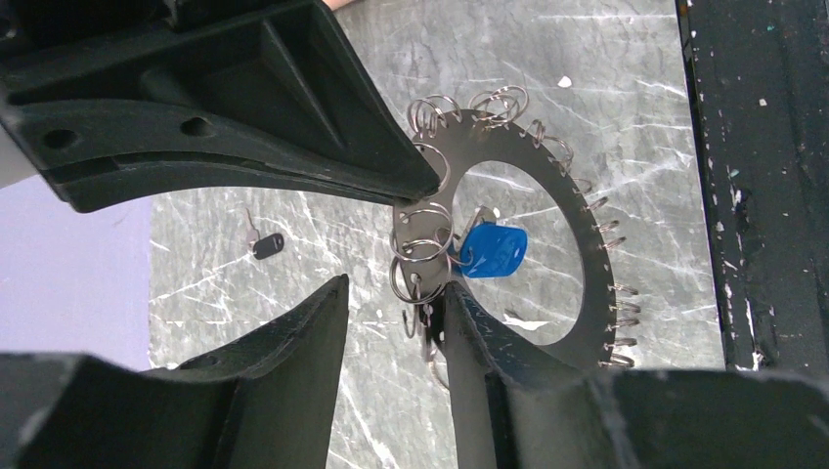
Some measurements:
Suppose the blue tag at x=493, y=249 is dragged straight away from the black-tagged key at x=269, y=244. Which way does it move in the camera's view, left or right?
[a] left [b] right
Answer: b
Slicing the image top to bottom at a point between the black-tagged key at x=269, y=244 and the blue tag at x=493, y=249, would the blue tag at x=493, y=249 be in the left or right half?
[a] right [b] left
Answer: a
